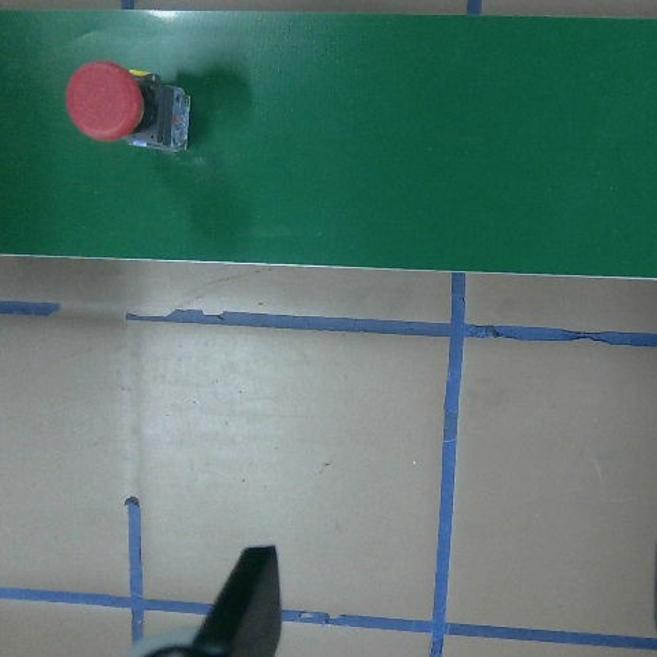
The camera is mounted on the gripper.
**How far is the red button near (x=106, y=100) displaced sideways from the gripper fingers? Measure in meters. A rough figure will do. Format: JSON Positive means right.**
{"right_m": -0.17}

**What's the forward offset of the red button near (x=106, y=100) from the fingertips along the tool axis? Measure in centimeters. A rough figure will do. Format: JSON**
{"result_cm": 19}

